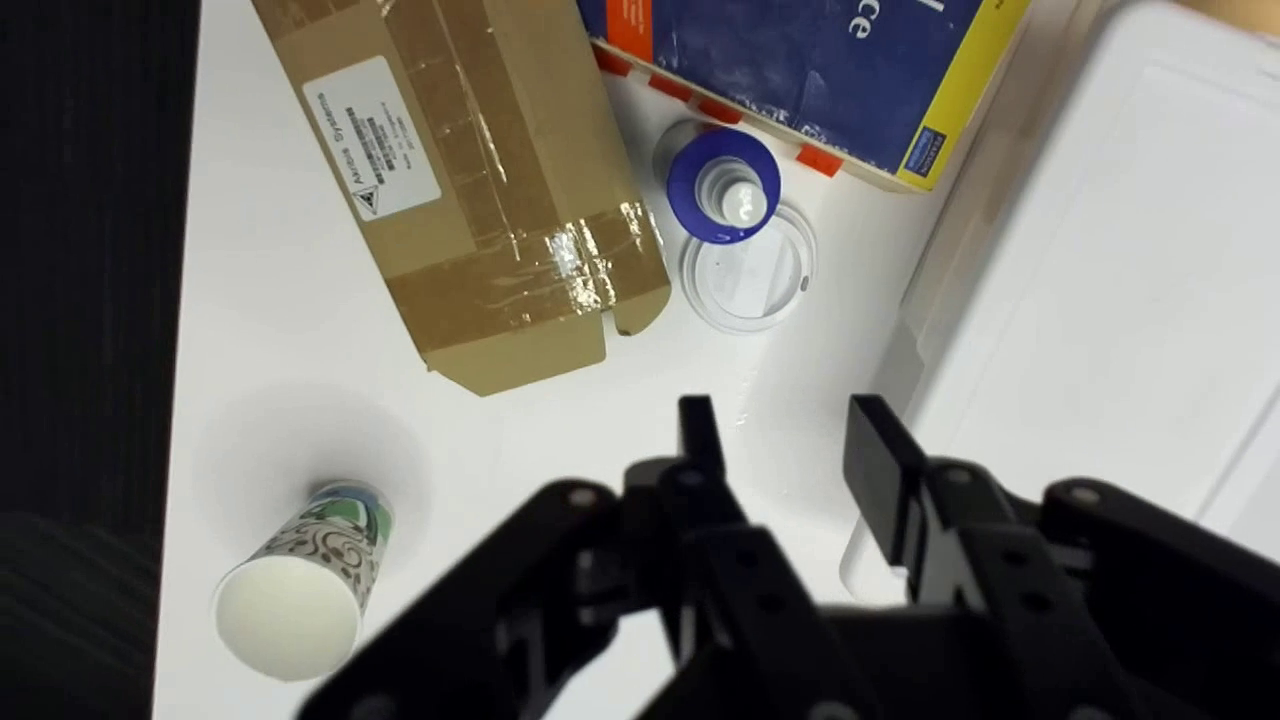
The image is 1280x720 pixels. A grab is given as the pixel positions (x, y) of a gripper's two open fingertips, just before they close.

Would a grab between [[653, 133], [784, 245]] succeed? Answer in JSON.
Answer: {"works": true}

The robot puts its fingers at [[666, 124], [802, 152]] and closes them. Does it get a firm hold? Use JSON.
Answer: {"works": false, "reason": "slips"}

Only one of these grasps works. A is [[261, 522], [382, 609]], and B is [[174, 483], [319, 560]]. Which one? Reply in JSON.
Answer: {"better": "A", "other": "finger_hits_object"}

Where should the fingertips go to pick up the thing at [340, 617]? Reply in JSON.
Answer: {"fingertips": [[235, 549], [374, 618]]}

